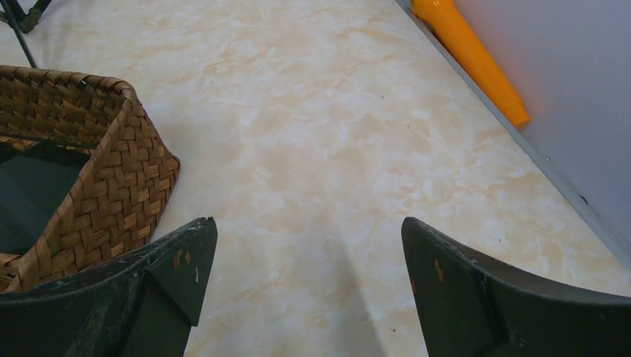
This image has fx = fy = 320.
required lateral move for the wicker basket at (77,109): Left
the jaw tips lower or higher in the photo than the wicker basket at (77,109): Lower
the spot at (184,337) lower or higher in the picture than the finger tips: Lower
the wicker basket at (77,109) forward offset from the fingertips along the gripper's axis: 95 millimetres
